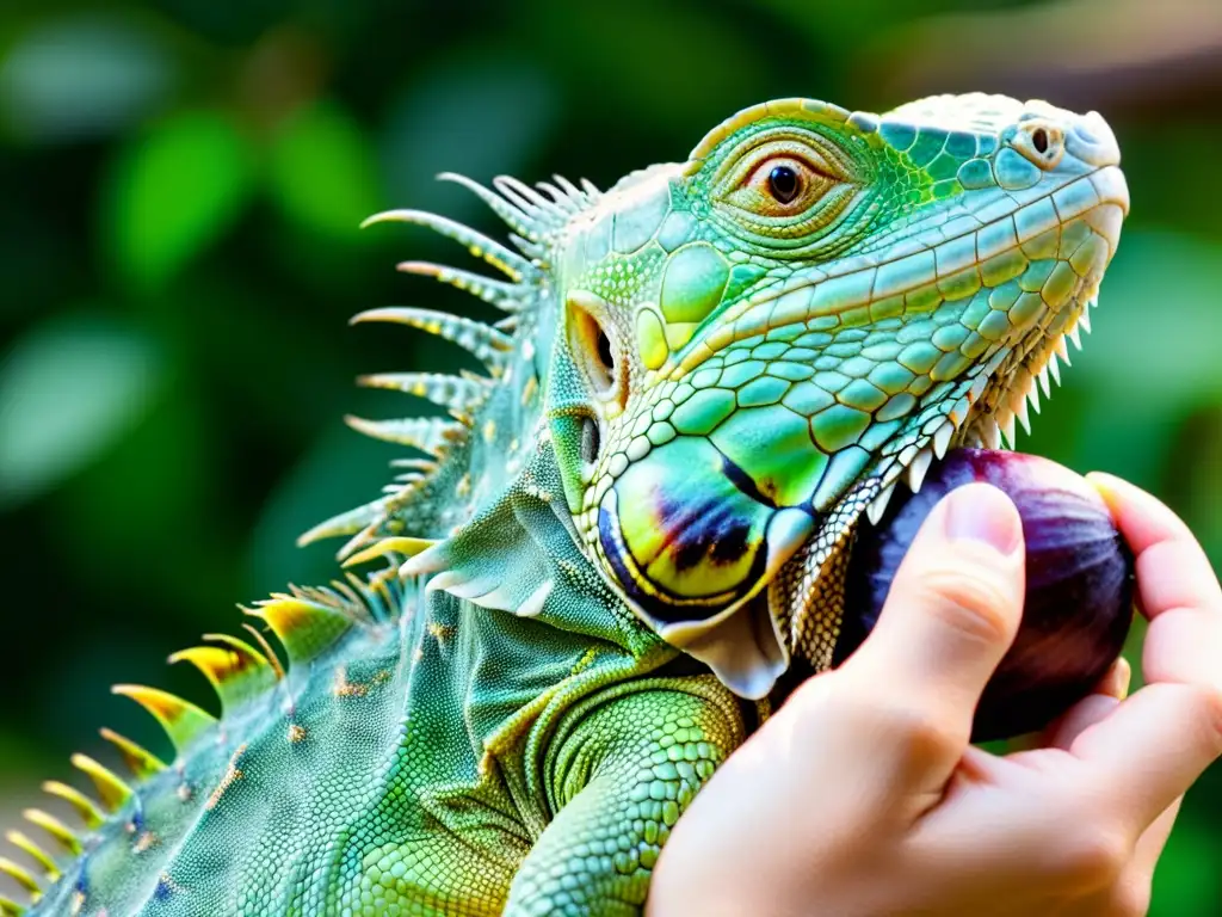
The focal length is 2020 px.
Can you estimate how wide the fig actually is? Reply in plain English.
It measures about 2.0 in.
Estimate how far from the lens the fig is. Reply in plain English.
Maybe 14.8 in.
